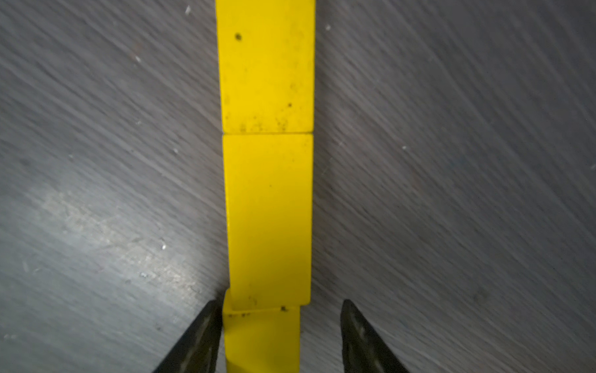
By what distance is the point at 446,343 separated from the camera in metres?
0.116

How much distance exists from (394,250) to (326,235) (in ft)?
0.106

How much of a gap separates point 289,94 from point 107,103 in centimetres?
6.6

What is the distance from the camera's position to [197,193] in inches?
3.33

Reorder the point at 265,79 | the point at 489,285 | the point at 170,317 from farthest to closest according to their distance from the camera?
the point at 489,285, the point at 170,317, the point at 265,79

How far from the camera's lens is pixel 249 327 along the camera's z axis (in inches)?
3.20

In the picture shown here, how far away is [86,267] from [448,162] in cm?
15.5

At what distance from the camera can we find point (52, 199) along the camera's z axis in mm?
77

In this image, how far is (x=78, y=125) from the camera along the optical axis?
7.4 cm

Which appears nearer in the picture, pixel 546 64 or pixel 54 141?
pixel 54 141

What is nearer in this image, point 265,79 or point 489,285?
point 265,79

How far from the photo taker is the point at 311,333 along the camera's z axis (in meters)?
0.103

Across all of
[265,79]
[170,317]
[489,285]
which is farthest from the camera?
[489,285]

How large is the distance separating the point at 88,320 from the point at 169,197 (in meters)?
0.060

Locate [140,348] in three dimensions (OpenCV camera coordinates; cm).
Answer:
(-6.9, 6.6, 9.3)

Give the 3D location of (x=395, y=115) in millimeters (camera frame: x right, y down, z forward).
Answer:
(39, -27, 92)

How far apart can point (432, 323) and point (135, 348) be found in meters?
0.138

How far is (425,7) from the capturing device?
8.6 centimetres

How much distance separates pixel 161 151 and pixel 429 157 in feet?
0.356

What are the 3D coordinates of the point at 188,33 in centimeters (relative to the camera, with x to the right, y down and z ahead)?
(-3.9, -5.0, 7.5)

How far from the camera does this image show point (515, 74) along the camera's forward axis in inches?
3.81

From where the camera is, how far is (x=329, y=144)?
0.293ft
